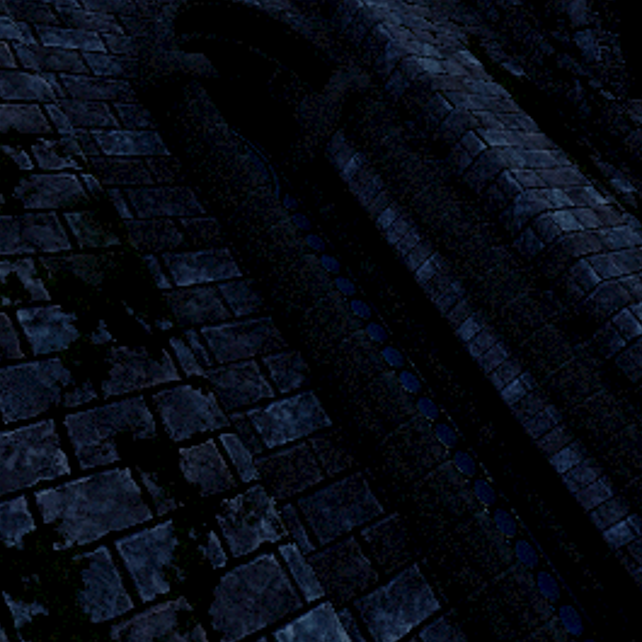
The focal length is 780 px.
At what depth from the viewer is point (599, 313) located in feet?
15.0

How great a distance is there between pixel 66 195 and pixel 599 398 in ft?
8.50

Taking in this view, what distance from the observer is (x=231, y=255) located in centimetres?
340

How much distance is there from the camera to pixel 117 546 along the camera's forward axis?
6.67ft

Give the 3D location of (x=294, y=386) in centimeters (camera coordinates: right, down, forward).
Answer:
(-11, 24, 311)

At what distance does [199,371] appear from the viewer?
2.54m

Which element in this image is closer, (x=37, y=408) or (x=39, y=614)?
(x=39, y=614)

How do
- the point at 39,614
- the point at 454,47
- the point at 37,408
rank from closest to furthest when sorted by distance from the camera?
the point at 39,614
the point at 37,408
the point at 454,47

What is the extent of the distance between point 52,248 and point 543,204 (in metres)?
3.26

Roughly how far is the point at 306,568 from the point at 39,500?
2.54ft

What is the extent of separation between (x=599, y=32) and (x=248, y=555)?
6981 millimetres

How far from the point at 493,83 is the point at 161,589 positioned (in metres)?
4.82

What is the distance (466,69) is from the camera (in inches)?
223

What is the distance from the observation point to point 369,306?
446 centimetres

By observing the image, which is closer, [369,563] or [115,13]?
[369,563]

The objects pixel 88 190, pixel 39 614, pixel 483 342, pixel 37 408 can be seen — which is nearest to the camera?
pixel 39 614

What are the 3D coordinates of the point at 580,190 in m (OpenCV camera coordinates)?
(1.79, -0.93, 5.28)

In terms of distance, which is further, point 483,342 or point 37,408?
point 483,342

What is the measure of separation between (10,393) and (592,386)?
8.86 feet

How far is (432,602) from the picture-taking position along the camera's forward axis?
2.83 meters

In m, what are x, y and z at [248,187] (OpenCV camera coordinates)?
(-0.32, -0.60, 3.36)

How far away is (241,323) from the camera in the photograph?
3.17 m

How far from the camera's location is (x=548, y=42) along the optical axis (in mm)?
7533
